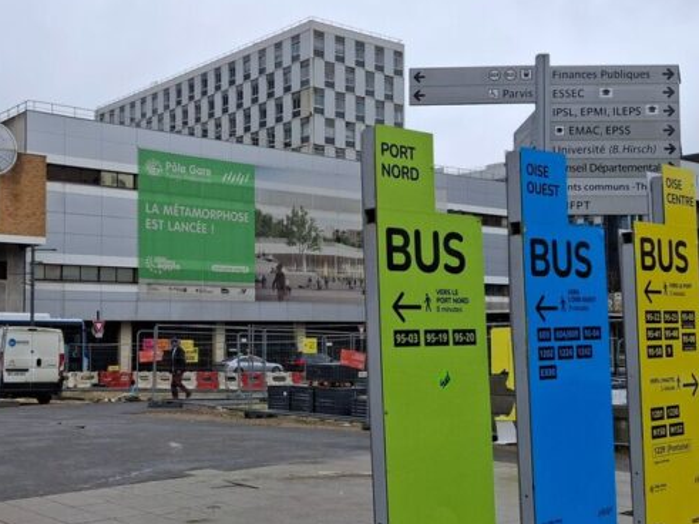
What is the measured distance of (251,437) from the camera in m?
16.3

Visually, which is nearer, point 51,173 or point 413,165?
point 413,165

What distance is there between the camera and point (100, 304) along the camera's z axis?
52.4 metres

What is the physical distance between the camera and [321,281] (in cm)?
6706

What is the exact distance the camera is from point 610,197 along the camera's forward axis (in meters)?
7.71

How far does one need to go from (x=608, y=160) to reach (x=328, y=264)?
59.8m

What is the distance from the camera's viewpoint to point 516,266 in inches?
216

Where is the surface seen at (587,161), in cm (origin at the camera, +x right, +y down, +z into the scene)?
(203, -86, 784)

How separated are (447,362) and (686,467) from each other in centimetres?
267

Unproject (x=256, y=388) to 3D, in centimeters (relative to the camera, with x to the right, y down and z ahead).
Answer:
(-251, 341, 2381)

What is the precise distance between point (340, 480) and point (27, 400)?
20.3 m

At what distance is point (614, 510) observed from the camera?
600cm

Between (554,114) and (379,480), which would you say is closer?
(379,480)

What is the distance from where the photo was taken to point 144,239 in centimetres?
5521

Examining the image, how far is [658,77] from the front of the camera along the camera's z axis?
7836 millimetres

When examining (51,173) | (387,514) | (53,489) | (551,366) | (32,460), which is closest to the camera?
(387,514)

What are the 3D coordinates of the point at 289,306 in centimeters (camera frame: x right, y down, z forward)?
(-441, 329, 6484)

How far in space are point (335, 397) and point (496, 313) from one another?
181 ft

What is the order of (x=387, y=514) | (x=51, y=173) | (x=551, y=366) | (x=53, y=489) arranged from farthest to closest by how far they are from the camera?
(x=51, y=173)
(x=53, y=489)
(x=551, y=366)
(x=387, y=514)

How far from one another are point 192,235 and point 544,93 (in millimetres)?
51956

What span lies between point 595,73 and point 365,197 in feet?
13.0

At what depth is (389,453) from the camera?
4.52 m

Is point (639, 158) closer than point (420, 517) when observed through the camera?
No
